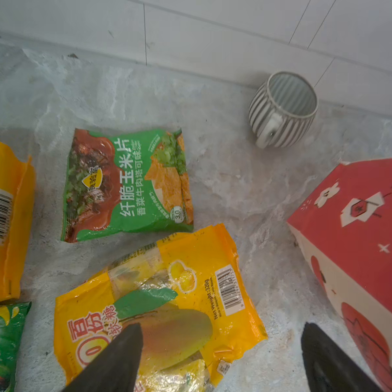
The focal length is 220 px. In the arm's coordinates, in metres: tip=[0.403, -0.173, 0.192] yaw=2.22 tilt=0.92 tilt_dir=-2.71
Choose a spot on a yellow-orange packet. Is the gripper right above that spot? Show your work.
Yellow-orange packet: pixel (190, 305)
Spot straight below the gripper: (182, 324)
Error right in the image ≈ 0.007 m
Error up in the image ≈ 0.015 m
Image right, in the arm's axes = (cos(yaw), sin(yaw)) = (cos(2.22), sin(2.22)) = (-0.605, 0.797)
Image up, in the arm's axes = (-sin(yaw), cos(yaw)) = (-0.797, -0.605)
Move = error right * image right + error up * image up = 0.007 * (-0.605, 0.797) + 0.015 * (-0.797, -0.605) = (-0.016, -0.003) m
Goal = tip + move = (0.403, -0.173) + (-0.016, -0.003) = (0.387, -0.176) m
Length of the move = sqrt((-0.016)^2 + (-0.003)^2) = 0.016 m
Lined up (within 0.02 m)? 0.016 < 0.02, so yes
